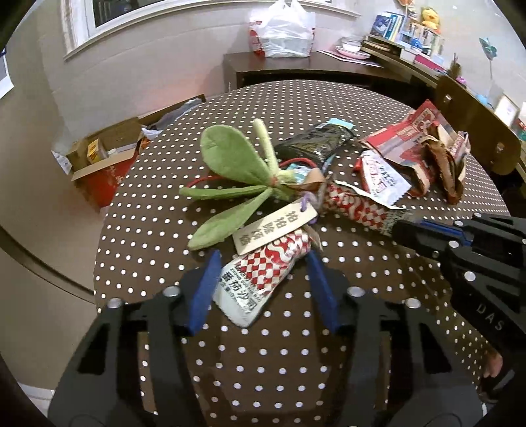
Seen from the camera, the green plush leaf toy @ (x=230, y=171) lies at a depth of 14 cm.
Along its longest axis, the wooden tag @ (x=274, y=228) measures 6 cm.
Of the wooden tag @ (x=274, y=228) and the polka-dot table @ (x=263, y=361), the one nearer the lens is the polka-dot table.
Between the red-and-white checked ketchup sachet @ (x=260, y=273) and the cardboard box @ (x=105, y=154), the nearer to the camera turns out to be the red-and-white checked ketchup sachet.
